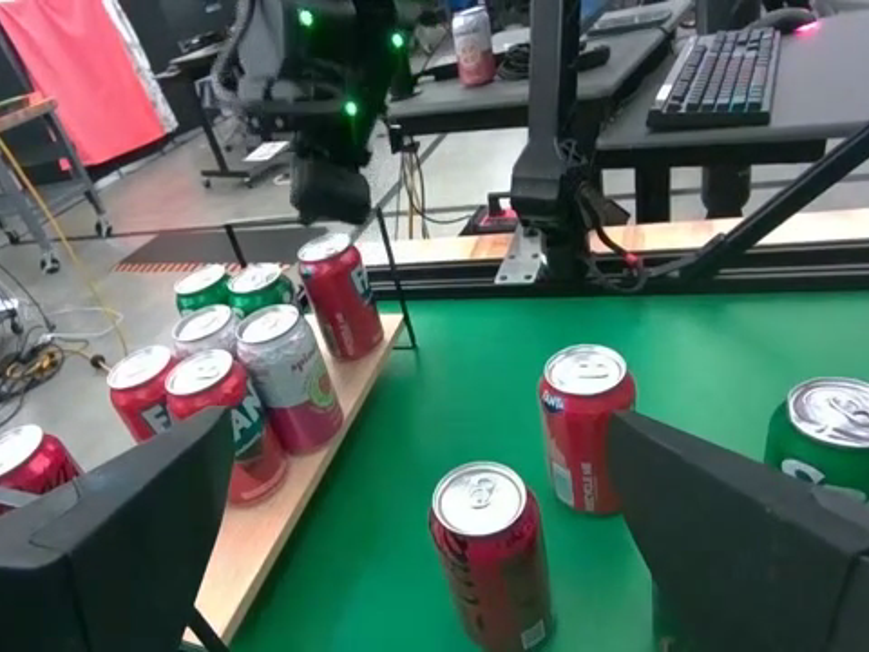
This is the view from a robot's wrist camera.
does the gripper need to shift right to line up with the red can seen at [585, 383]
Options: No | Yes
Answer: Yes
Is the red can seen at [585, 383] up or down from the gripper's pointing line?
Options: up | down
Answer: down
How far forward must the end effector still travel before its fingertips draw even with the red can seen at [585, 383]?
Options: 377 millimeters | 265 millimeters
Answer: 265 millimeters
